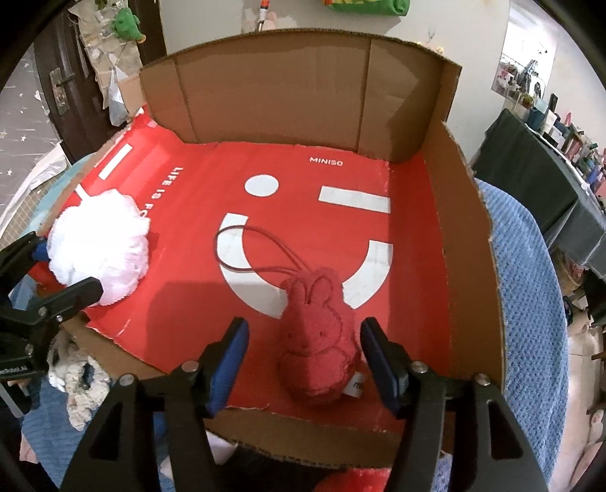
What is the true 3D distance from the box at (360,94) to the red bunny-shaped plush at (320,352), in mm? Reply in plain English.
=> 220 mm
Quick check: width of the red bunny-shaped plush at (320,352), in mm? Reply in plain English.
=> 38 mm wide.
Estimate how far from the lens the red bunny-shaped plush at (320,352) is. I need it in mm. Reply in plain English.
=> Somewhere near 104 mm.
